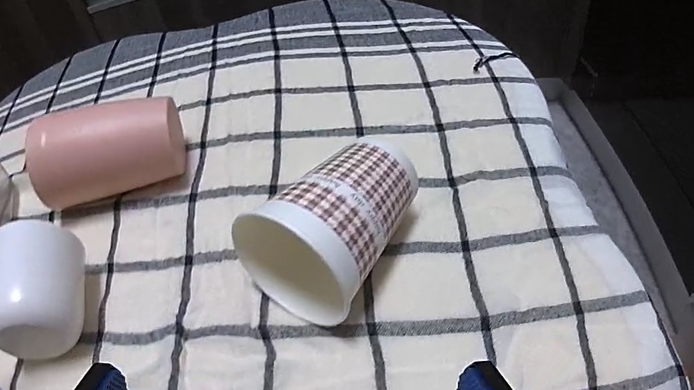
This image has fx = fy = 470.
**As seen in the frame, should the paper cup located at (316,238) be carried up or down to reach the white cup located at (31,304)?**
Down.

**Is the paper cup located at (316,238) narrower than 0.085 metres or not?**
Yep.

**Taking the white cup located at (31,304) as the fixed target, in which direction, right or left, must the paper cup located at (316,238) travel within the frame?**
Left.

